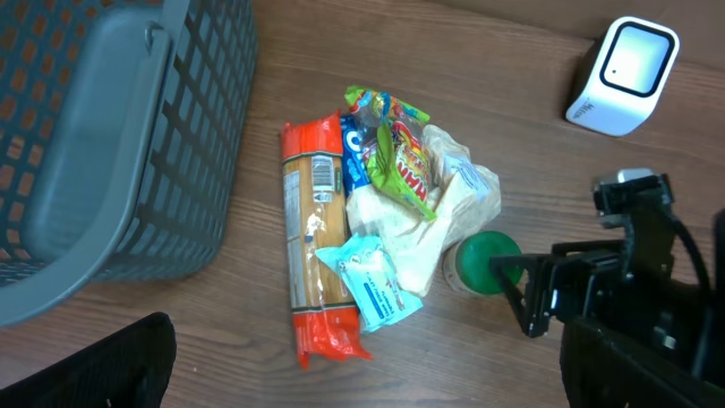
camera-to-packet at pixel <358, 261> distance: 15 inches
side offset from the jaws to the grey basket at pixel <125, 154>: 5 inches to the left
